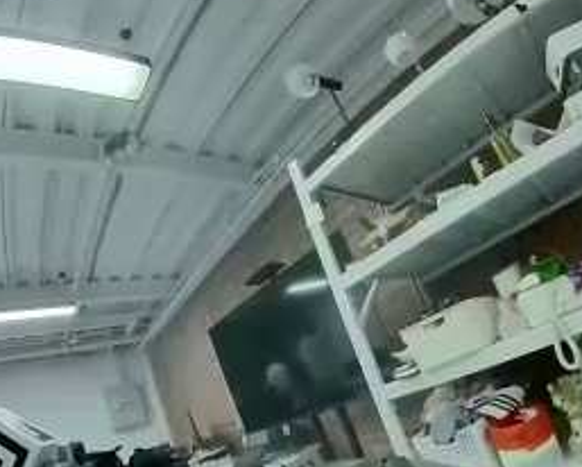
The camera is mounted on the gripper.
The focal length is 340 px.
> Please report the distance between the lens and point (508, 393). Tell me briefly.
By my estimate, point (508, 393) is 0.83m from the camera.
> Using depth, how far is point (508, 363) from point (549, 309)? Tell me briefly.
The distance from point (508, 363) to point (549, 309) is 0.68m.
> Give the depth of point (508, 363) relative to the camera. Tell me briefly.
Point (508, 363) sits 1.20m from the camera.
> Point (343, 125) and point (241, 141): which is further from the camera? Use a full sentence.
Between point (343, 125) and point (241, 141), the more distant from the lens is point (241, 141).
